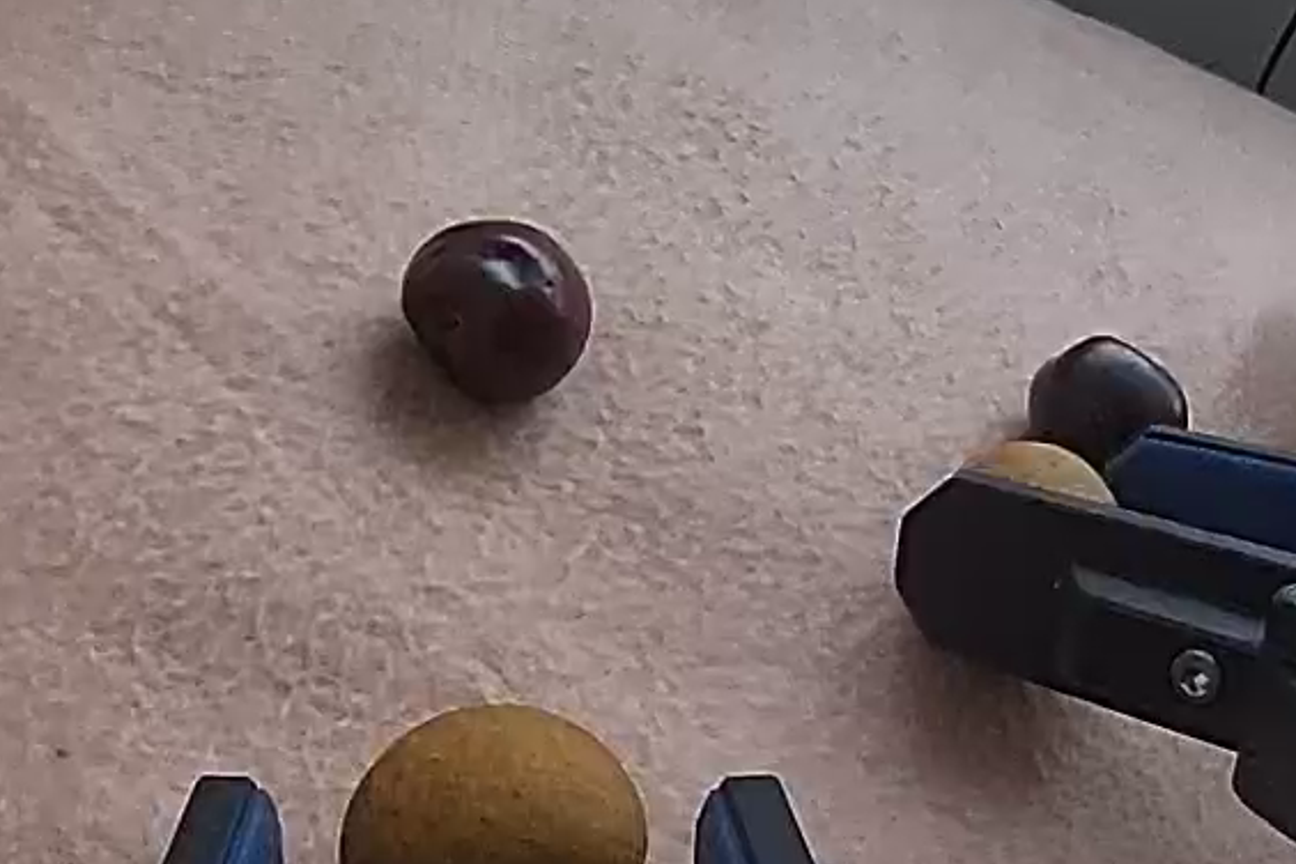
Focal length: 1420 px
To pick up the dark round fruit at <497, 299>, how wide is it across, in mm? Tell me briefly.

24 millimeters

What is the depth value of the dark round fruit at <497, 299>, in mm? Tell me briefly.

Maybe 170 millimeters.

